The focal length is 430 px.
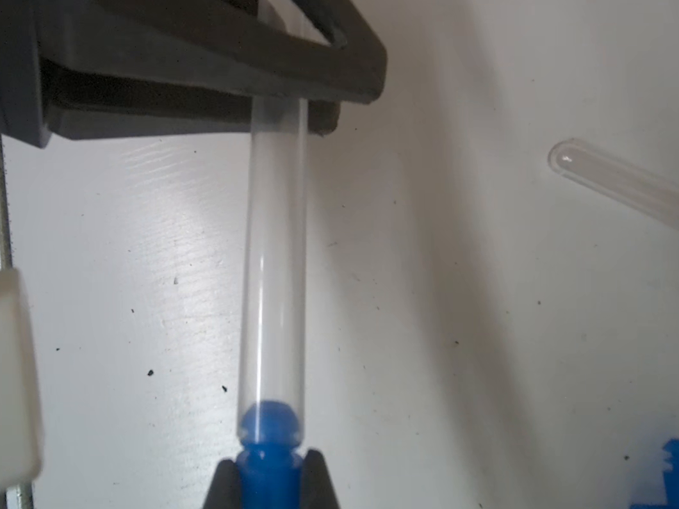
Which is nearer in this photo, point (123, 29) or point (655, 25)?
point (123, 29)

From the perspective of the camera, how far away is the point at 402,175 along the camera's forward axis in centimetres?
20.7

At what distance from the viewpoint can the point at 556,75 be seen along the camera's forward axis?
0.681ft

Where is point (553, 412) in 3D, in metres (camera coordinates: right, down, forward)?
(0.081, 0.058, 0.192)

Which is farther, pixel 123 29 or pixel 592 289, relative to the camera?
pixel 592 289

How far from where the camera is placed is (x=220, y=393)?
0.201m

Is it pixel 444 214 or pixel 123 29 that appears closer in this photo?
pixel 123 29

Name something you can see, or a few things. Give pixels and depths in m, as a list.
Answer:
- blue stopper (269, 481): 0.087 m

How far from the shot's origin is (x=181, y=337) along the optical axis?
20.6 centimetres

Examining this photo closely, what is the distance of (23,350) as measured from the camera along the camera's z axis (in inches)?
2.27

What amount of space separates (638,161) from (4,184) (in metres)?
0.322

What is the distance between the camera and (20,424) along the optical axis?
5.7 cm

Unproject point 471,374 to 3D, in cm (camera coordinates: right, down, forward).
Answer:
(5.2, 4.6, 19.5)

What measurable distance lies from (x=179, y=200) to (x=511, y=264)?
0.157 m

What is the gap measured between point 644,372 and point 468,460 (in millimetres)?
73

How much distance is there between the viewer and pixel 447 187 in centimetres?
20.5

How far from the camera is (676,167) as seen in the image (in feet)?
0.655
